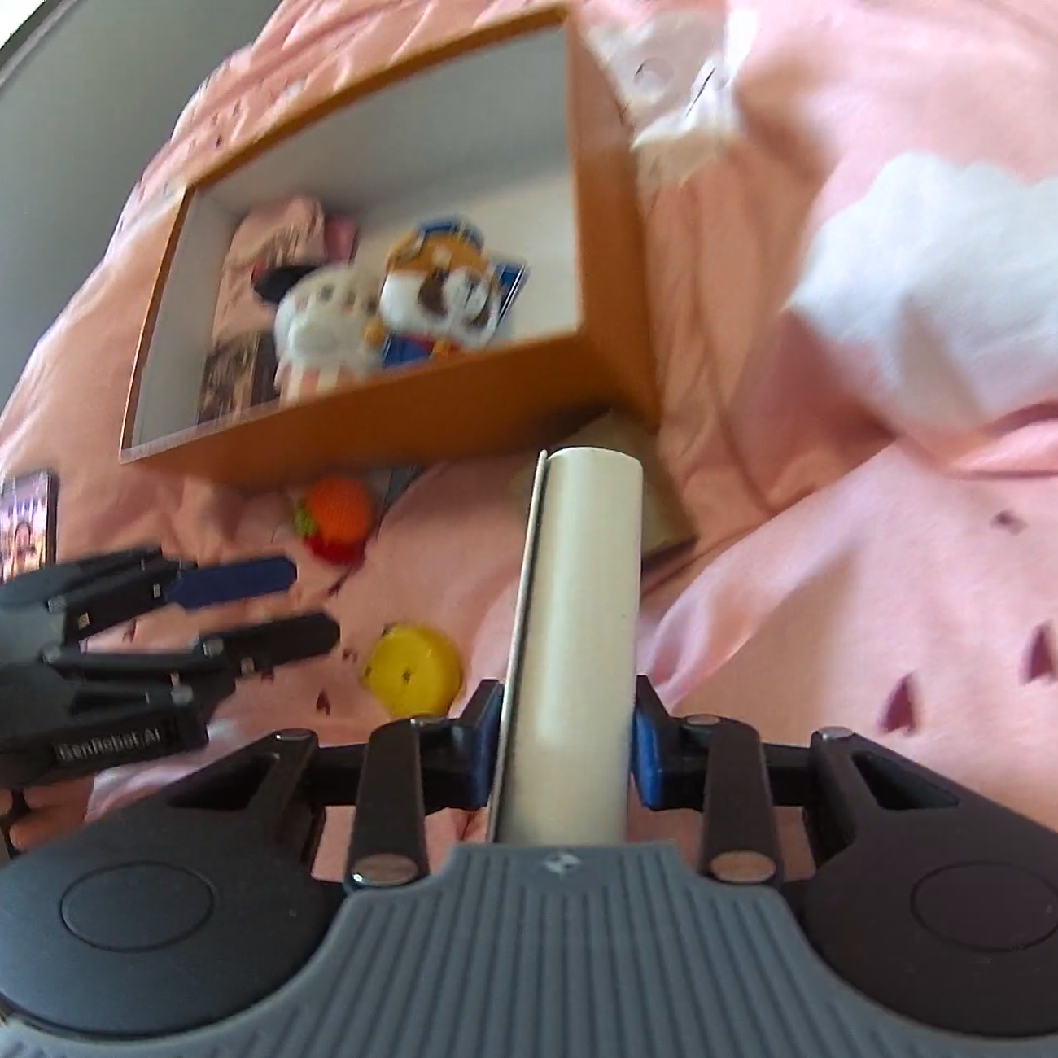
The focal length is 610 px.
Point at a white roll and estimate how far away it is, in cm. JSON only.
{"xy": [565, 751], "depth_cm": 10.7}
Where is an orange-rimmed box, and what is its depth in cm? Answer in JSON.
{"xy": [501, 126], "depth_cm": 31.6}
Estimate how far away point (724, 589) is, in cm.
22.4
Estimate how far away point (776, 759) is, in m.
0.087
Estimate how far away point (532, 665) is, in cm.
11.7
